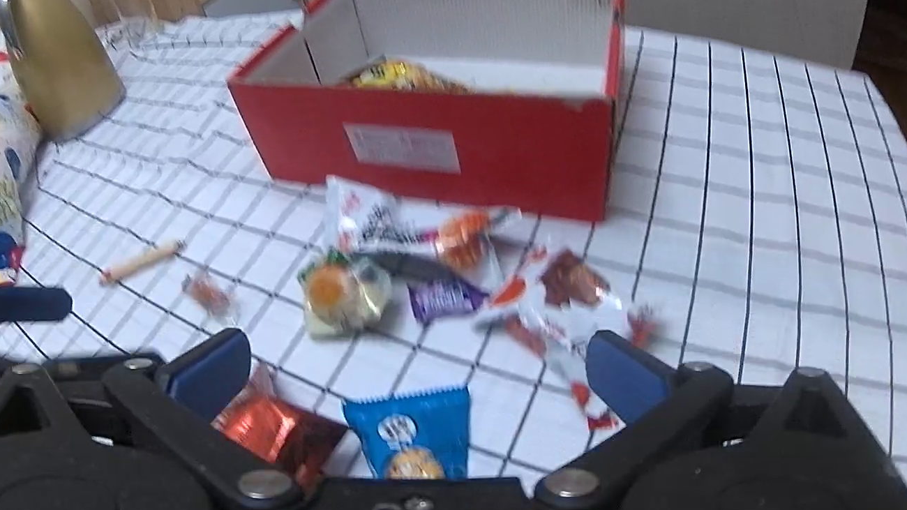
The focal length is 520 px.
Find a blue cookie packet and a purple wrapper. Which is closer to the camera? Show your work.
Blue cookie packet: at (415, 432), depth ≈ 24.4 cm
Purple wrapper: at (442, 301), depth ≈ 31.6 cm
Comparison: 24.4 < 31.6
Closer: blue cookie packet
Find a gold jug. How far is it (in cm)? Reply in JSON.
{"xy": [58, 54], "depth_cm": 54.2}
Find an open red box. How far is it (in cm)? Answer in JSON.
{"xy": [433, 141], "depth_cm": 33.6}
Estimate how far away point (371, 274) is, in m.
0.312
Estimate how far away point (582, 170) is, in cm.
31.2
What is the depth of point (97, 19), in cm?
86.9
